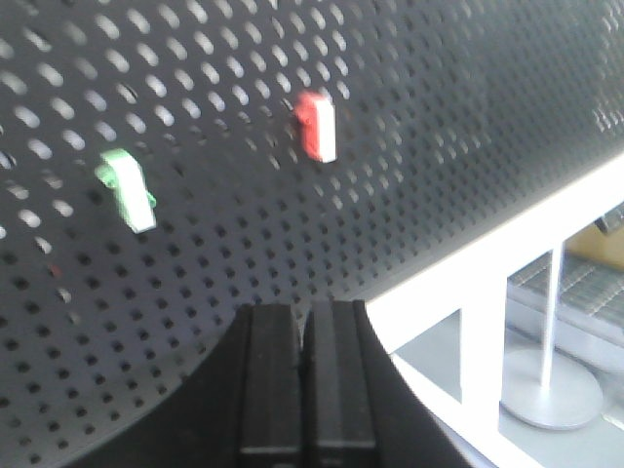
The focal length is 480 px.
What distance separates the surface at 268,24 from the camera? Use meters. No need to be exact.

0.28 m

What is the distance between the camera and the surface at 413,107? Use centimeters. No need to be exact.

37 cm

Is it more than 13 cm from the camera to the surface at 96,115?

Yep

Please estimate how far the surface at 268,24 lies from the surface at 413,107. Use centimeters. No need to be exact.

14 cm

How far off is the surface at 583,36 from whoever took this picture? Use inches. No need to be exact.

19 in

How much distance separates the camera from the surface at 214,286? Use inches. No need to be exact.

12 in

